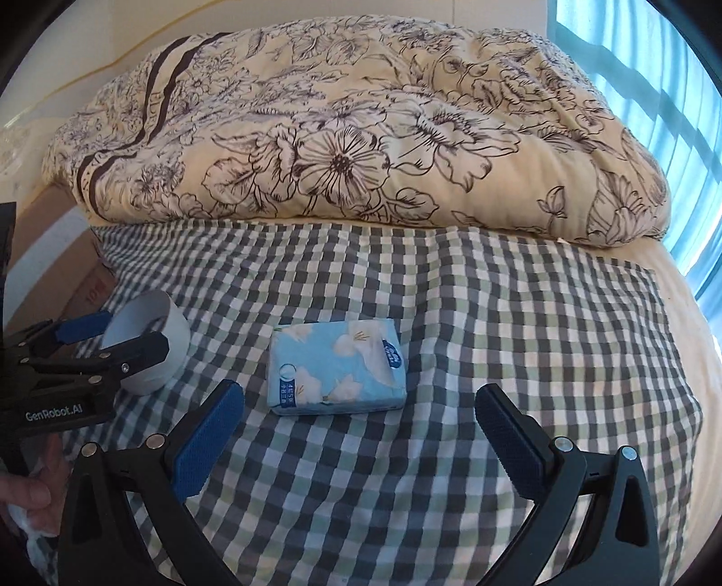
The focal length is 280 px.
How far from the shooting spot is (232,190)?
0.25 meters

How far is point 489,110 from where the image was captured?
0.748 feet

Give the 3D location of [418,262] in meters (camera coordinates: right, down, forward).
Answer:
(0.044, -0.031, 0.210)

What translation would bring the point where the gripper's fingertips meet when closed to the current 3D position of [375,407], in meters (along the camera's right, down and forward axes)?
(0.006, 0.018, 0.009)

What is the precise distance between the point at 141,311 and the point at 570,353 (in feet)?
1.09

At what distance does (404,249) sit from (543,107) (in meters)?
0.23

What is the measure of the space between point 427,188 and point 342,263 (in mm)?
98

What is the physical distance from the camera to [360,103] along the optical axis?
25.5 cm

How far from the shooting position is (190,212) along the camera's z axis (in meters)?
0.27

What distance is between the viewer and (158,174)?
26.4cm

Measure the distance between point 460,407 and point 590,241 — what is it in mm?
211

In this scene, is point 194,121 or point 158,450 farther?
point 194,121

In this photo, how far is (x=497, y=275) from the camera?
18.9 cm

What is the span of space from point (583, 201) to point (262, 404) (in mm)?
297

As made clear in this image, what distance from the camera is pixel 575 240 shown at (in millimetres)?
201

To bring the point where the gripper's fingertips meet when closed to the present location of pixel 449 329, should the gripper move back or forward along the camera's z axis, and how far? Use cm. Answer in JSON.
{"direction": "forward", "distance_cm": 3.5}

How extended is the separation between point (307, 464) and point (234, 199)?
0.25 meters

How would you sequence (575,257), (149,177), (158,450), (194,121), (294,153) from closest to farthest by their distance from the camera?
1. (158,450)
2. (575,257)
3. (294,153)
4. (149,177)
5. (194,121)

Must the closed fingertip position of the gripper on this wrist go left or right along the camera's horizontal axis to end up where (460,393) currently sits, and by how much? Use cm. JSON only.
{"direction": "right", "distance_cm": 5.5}

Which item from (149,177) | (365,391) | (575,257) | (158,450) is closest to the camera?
(158,450)

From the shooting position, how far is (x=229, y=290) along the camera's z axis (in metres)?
0.21

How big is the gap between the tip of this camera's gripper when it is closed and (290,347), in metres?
0.05

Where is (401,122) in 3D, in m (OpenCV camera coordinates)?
(0.039, -0.174, 0.226)

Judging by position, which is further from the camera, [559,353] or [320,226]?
[320,226]

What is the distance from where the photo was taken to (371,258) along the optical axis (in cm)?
21.5

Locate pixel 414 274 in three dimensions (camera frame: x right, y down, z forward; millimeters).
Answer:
(40, -21, 204)

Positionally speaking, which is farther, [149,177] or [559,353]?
[149,177]
